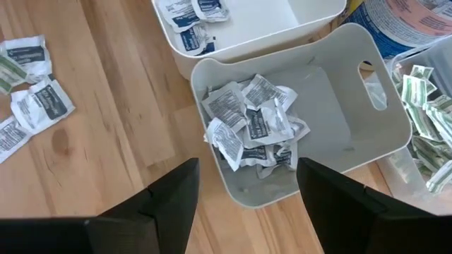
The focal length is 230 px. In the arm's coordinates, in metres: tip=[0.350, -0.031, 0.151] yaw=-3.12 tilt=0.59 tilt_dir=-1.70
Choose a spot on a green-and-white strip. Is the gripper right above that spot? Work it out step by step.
Green-and-white strip: at (413, 96)
Going straight down, the gripper lands at: (226, 172)
Error right in the image ≈ 0.229 m
Error up in the image ≈ 0.092 m
Image right, in the arm's axes = (cos(yaw), sin(yaw)) = (cos(-3.12), sin(-3.12)) = (-1.000, -0.022)
Image up, in the arm's axes = (-sin(yaw), cos(yaw)) = (0.022, -1.000)
Move = error right × image right + error up × image up = 0.229 × (-1.000, -0.022) + 0.092 × (0.022, -1.000) = (-0.227, -0.097) m
Target = tip + move = (0.350, -0.031) + (-0.227, -0.097) = (0.123, -0.128) m
Distance to move = √((-0.227)² + (-0.097)²) = 0.247 m
Lined up (within 0.02 m)? 0.247 ≥ 0.02, so no
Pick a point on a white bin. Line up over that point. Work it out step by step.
White bin: at (358, 133)
Going straight down, the gripper lands at: (226, 172)
Error right in the image ≈ 0.165 m
Error up in the image ≈ 0.048 m
Image right, in the arm's axes = (cos(yaw), sin(yaw)) = (cos(-3.12), sin(-3.12)) = (-1.000, -0.022)
Image up, in the arm's axes = (-sin(yaw), cos(yaw)) = (0.022, -1.000)
Move = error right × image right + error up × image up = 0.165 × (-1.000, -0.022) + 0.048 × (0.022, -1.000) = (-0.164, -0.052) m
Target = tip + move = (0.350, -0.031) + (-0.164, -0.052) = (0.186, -0.083) m
Distance to move = √((-0.164)² + (-0.052)²) = 0.172 m
Lined up before the move (within 0.02 m)? 0.172 ≥ 0.02, so no
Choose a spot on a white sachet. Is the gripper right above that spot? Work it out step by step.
White sachet: at (41, 104)
Going straight down, the gripper lands at: (226, 172)
Error right in the image ≈ -0.203 m
Error up in the image ≈ 0.070 m
Image right, in the arm's axes = (cos(yaw), sin(yaw)) = (cos(-3.12), sin(-3.12)) = (-1.000, -0.022)
Image up, in the arm's axes = (-sin(yaw), cos(yaw)) = (0.022, -1.000)
Move = error right × image right + error up × image up = -0.203 × (-1.000, -0.022) + 0.070 × (0.022, -1.000) = (0.205, -0.066) m
Target = tip + move = (0.350, -0.031) + (0.205, -0.066) = (0.555, -0.097) m
Distance to move = √(0.205² + (-0.066)²) = 0.215 m
Lined up (within 0.02 m)? 0.215 ≥ 0.02, so no
